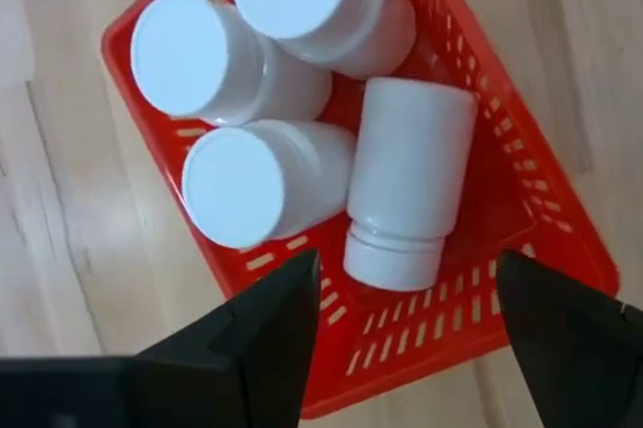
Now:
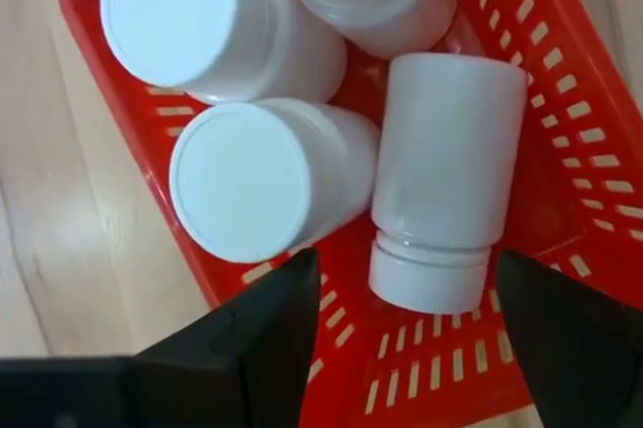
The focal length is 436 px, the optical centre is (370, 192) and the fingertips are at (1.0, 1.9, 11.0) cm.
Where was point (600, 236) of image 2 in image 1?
[543, 226]
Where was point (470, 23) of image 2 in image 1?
[432, 46]
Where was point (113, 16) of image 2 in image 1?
[140, 62]
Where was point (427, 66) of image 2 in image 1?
[386, 89]
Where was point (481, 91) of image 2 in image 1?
[429, 111]
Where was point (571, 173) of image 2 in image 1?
[518, 174]
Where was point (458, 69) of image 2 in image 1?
[410, 92]
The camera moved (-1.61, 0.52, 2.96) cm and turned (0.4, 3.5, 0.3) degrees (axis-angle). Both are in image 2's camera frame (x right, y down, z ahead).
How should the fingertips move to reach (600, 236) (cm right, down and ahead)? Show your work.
Match in image 1: (543, 226)
Lens distortion: small
Without the rotation = (543, 226) rotated by (-0.4, -3.5, -0.3) degrees = (513, 227)
Shift in x = 513 - 600 = -87 px
Pixels from centre = 513 - 370 = 143 px
Depth = (focal length * move right - pixels from centre * move ahead) / shift = (436 * (-1.61) - 143 * 2.96) / (-87) = (-701.96 - 423.28) / (-87) = -1125.24 / (-87) = 12.9 cm
Right of the camera = (x - centre x) * depth / focal length = (600 - 370) * 12.9 / 436 = 6.8 cm
Down from the camera = (y - centre y) * depth / focal length = (236 - 192) * 12.9 / 436 = 1.3 cm
Offset = (right, down, depth) - fingertips = (6.8, 1.3, 12.9) - (1.0, 1.9, 11.0) = (5.8, -0.6, 1.9) cm
Would closing now pinch that exact spot? no
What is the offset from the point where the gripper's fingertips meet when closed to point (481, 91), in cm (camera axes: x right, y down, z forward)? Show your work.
Match in image 1: (429, 111)
Lens distortion: small
Without the rotation = (429, 111) rotated by (-0.4, -3.5, -0.3) degrees = (402, 114)
Shift in x = 402 - 481 = -79 px
Pixels from centre = 402 - 370 = 32 px
Depth = (focal length * move right - pixels from centre * move ahead) / shift = (436 * (-1.61) - 32 * 2.96) / (-79) = (-701.96 - 94.72) / (-79) = -796.68 / (-79) = 10.1 cm
Right of the camera = (x - centre x) * depth / focal length = (481 - 370) * 10.1 / 436 = 2.6 cm
Down from the camera = (y - centre y) * depth / focal length = (91 - 192) * 10.1 / 436 = -2.3 cm
Offset = (right, down, depth) - fingertips = (2.6, -2.3, 10.1) - (1.0, 1.9, 11.0) = (1.6, -4.2, -0.9) cm
Would closing now pinch that exact spot? no
